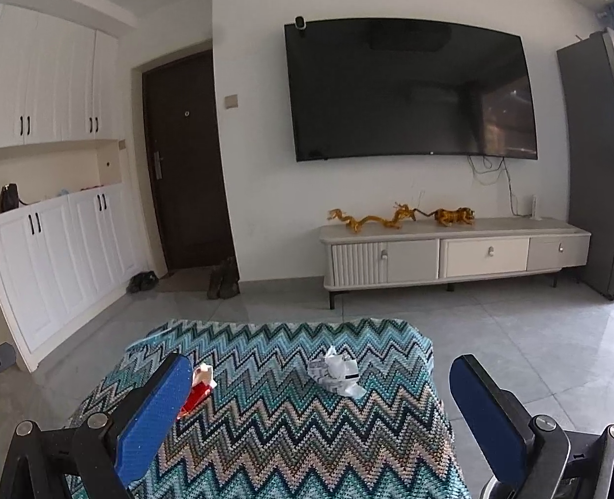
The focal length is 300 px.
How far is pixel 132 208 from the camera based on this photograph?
7.894ft

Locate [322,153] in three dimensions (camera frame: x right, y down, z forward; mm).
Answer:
(83, -550, 1673)

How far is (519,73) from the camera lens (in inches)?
53.34

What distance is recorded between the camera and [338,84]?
1.543m

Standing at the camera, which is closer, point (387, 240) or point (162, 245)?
point (387, 240)

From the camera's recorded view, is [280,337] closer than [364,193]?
Yes

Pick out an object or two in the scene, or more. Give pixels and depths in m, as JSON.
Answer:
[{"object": "crumpled white paper", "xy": [337, 372], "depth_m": 0.419}, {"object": "cloth", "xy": [276, 466], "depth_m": 0.299}, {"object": "TV cabinet", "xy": [453, 249], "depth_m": 1.513}]

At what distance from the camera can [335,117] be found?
1.604m

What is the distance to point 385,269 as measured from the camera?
5.180 feet

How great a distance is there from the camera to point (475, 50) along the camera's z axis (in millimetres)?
1367

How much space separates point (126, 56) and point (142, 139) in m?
0.867

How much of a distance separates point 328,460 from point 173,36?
288.3 centimetres

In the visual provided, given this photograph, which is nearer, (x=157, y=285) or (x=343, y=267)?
(x=343, y=267)

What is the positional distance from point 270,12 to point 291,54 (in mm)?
415

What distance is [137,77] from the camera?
217.7 cm

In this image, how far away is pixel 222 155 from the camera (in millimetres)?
1816

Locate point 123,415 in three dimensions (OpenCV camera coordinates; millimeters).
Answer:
(-54, 47, 67)

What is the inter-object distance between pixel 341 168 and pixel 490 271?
41.94 inches
